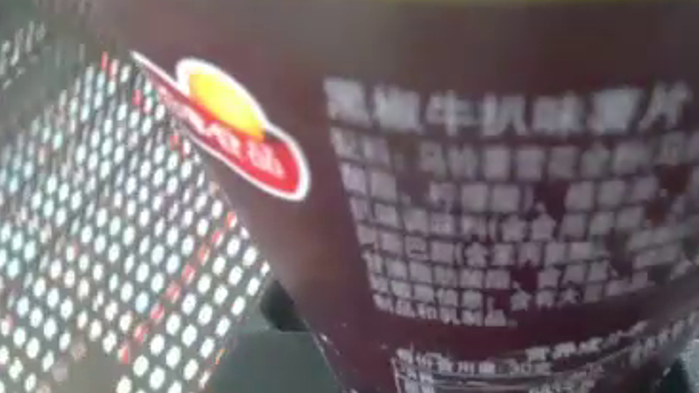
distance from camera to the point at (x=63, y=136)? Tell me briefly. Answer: Along the camera's viewing axis, the point at (x=63, y=136) is 36.8 cm out.
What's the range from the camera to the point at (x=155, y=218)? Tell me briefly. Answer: The estimated depth of the point at (x=155, y=218) from the camera is 33.3 cm.
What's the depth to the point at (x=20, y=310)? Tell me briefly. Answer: Relative to the camera, the point at (x=20, y=310) sits at a depth of 33.6 cm.
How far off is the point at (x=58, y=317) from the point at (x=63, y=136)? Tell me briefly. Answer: The distance of the point at (x=63, y=136) from the point at (x=58, y=317) is about 10.2 cm.
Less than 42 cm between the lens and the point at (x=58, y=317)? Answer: Yes.
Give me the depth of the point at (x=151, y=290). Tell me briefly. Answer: The distance between the lens and the point at (x=151, y=290) is 31.9 cm.
